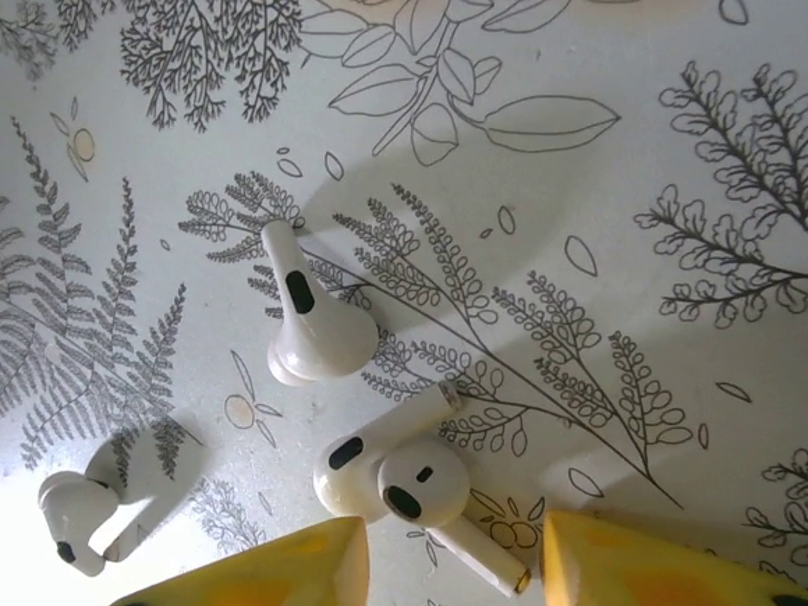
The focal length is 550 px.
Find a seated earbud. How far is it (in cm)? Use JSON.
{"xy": [75, 502], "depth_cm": 13.6}
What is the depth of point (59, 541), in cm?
13.3
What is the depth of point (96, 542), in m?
0.154
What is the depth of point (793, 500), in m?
0.077
